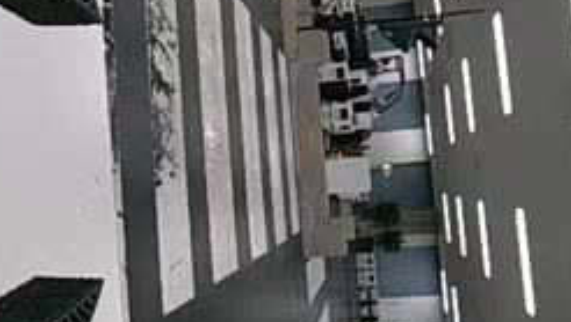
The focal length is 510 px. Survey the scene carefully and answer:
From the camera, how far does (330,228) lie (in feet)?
22.64

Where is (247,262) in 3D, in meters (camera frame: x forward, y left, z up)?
(3.904, 0.296, -0.785)

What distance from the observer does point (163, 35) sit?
2.67 m

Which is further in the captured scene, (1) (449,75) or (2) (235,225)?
(1) (449,75)

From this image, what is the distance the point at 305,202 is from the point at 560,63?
3.49 m

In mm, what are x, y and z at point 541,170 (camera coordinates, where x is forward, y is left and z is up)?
(5090, -2580, -92)

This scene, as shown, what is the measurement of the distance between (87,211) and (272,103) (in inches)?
192.92

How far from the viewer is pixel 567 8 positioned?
4120 millimetres

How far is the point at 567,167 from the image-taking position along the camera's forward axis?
14.513 feet

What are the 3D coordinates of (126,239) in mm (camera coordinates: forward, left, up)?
(2112, 666, -330)

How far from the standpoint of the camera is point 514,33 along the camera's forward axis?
5.63m

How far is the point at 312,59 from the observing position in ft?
22.38

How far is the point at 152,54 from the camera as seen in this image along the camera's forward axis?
2.50 meters

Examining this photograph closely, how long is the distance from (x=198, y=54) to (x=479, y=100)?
577.0cm

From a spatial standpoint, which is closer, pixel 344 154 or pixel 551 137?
pixel 551 137

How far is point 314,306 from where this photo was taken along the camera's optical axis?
7.04 meters

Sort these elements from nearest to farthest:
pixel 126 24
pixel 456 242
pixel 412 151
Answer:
pixel 126 24
pixel 456 242
pixel 412 151

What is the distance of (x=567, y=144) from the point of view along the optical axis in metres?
4.37

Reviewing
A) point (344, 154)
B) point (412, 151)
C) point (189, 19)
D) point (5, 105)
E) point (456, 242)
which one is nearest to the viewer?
point (5, 105)

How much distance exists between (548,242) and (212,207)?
3.65m

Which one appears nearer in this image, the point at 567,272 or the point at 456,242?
the point at 567,272

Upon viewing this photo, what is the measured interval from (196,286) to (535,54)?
4082 mm

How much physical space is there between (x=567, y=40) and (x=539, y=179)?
63.66 inches
